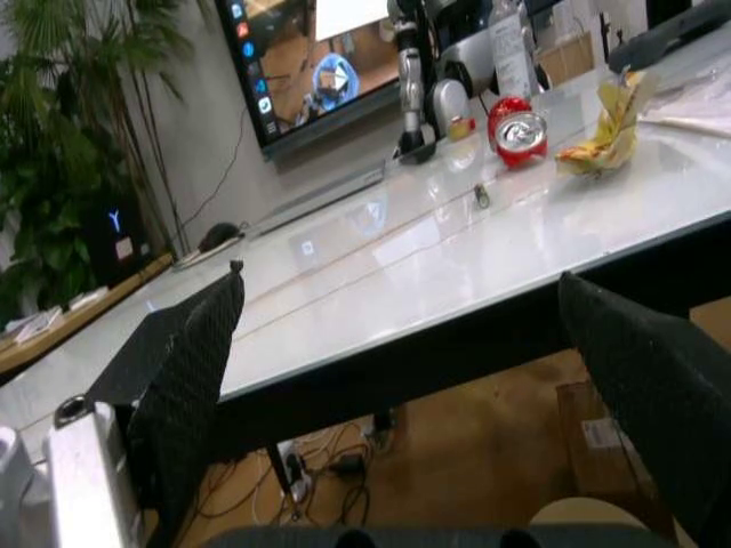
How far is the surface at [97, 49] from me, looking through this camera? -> I'd say 215cm.
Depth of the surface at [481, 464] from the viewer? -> The depth is 117cm.
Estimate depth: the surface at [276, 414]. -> The surface at [276, 414] sits about 27cm away.
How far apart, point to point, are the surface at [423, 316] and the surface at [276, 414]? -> 12cm
